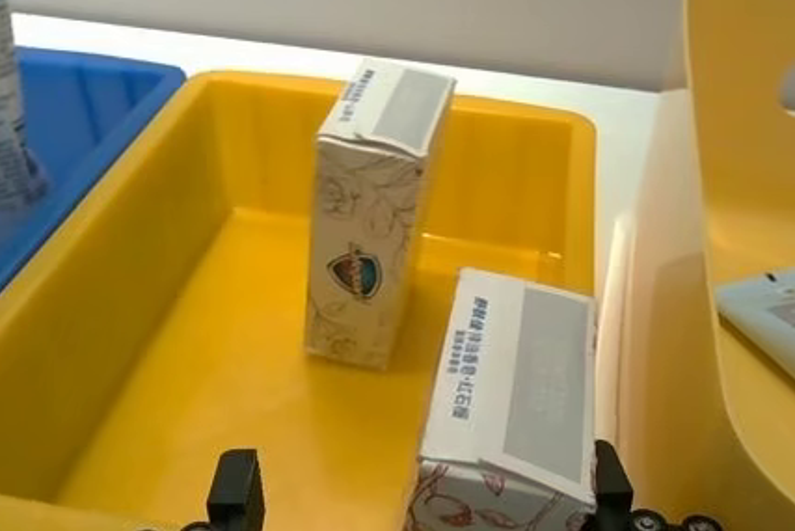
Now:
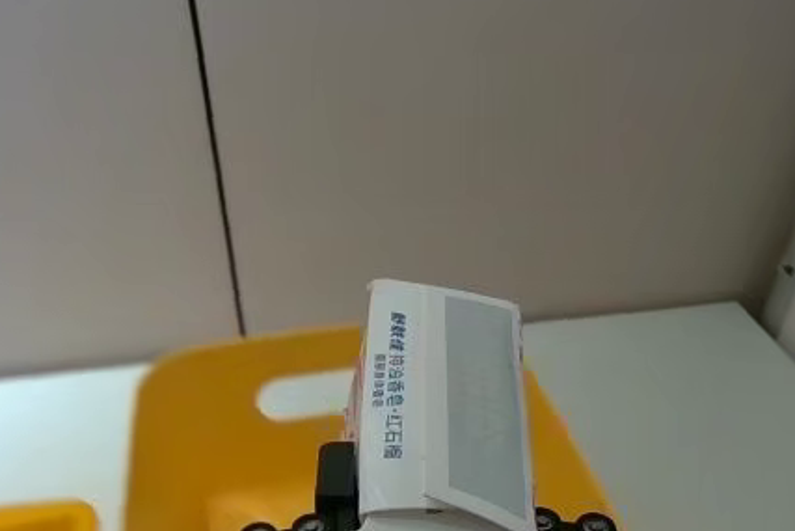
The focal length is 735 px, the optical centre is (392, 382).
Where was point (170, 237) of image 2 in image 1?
out of view
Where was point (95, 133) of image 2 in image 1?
out of view
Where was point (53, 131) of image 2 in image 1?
out of view
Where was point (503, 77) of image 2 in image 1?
out of view
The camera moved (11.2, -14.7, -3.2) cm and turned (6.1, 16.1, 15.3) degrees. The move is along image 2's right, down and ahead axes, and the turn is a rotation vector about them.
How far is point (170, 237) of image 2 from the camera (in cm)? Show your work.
Same point in image 1: out of view, so can't triangulate
Estimated depth ~ 45.1 cm
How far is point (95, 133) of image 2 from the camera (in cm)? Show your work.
Same point in image 1: out of view, so can't triangulate
Estimated depth ~ 40.1 cm
